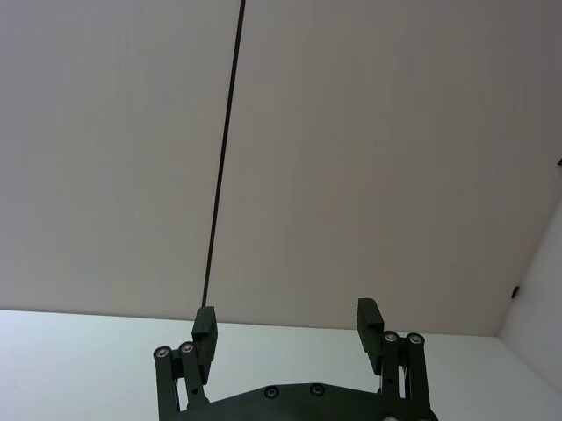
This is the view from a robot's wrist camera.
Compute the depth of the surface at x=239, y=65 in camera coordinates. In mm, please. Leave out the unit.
316
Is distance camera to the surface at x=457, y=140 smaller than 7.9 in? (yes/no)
no
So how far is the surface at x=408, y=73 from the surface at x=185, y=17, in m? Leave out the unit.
0.213
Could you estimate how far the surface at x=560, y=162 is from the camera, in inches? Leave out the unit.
15.2
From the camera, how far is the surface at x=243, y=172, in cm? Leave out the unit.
35.2
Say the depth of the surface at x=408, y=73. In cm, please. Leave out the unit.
33.4
